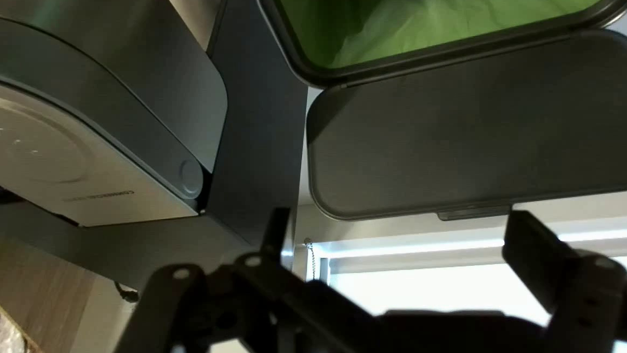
Q1. Which is the far one, the spot at (542, 288) or the spot at (253, 85)?
A. the spot at (542, 288)
B. the spot at (253, 85)
A1. B

Q2. Which is the far one, the spot at (519, 190) or the spot at (331, 80)?
A. the spot at (519, 190)
B. the spot at (331, 80)
A2. B

Q3. Which is the far one, the liner at (459, 17) or the spot at (99, 118)?
A. the spot at (99, 118)
B. the liner at (459, 17)
A3. B

Q4. What's the distance to the spot at (253, 230) from the camera position?
A. 58.1 centimeters
B. 13.9 centimeters
C. 22.4 centimeters
D. 36.0 centimeters
A4. D

Q5. Find the depth of the spot at (18, 195).
A. 54.7 centimeters
B. 29.8 centimeters
C. 100.2 centimeters
A5. B

